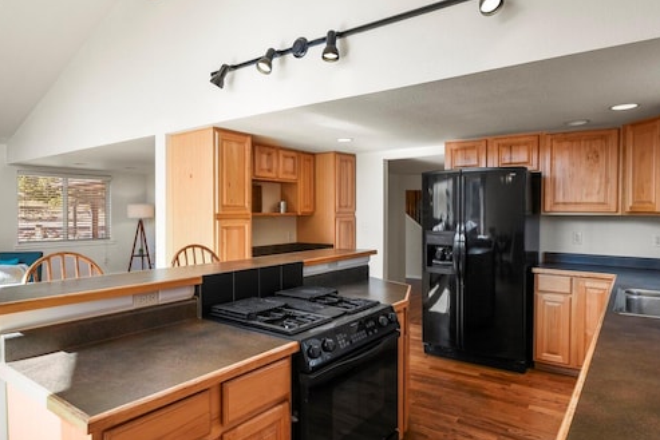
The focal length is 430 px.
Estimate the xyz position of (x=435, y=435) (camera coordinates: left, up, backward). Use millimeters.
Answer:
(-616, -1262, -2554)

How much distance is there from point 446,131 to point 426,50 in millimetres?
1595

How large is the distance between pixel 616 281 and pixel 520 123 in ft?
4.30

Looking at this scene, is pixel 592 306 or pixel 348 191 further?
pixel 348 191

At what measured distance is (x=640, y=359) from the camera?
1.42 m

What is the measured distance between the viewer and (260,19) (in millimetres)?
2938

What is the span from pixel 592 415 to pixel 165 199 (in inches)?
147

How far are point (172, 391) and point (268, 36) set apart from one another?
8.00ft

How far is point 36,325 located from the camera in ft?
4.57

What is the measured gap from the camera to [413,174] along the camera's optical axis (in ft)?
23.8

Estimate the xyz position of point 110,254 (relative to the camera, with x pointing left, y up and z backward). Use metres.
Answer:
(3.72, -0.59, -7.16)

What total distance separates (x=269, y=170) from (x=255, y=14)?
5.69ft

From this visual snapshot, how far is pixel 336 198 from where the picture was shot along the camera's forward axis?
4969 mm

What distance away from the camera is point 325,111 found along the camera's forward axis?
292cm

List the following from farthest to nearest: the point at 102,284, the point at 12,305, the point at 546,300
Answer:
the point at 546,300, the point at 102,284, the point at 12,305

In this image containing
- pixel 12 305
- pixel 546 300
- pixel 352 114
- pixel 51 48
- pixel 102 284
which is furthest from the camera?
pixel 51 48

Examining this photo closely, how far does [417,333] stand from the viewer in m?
4.60

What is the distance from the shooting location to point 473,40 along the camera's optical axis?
2.09 meters

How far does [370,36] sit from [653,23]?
128 centimetres

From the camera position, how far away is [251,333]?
1.67 meters

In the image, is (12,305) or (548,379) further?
(548,379)

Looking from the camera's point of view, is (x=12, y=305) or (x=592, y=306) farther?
(x=592, y=306)

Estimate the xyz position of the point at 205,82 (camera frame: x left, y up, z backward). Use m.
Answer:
(0.99, 1.10, -3.38)
